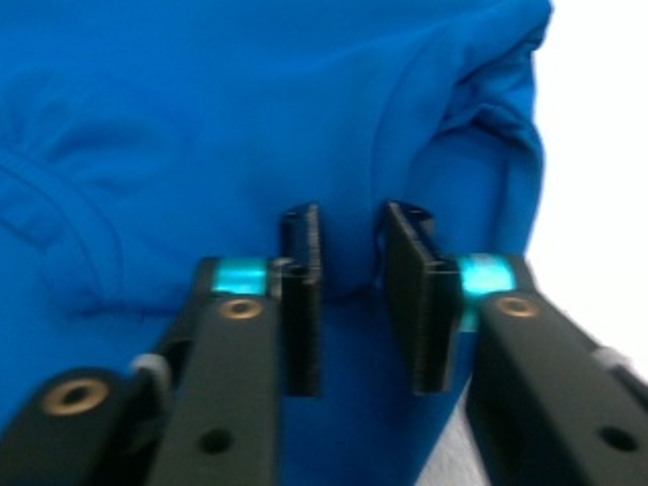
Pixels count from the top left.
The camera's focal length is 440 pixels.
From the lens, the spot at (165,77) is about 0.160 meters away.
The spot at (13,296) is at a depth of 0.141 meters.
Given the spot at (11,361) and the spot at (428,365), the farther one from the lens is the spot at (11,361).
The spot at (401,284) and the spot at (108,110) differ in depth, and the closer of them is the spot at (401,284).
The distance separating the spot at (244,177) and the spot at (401,284) is roughly 0.068 meters.
The spot at (244,177) lies at roughly 0.140 meters from the camera.
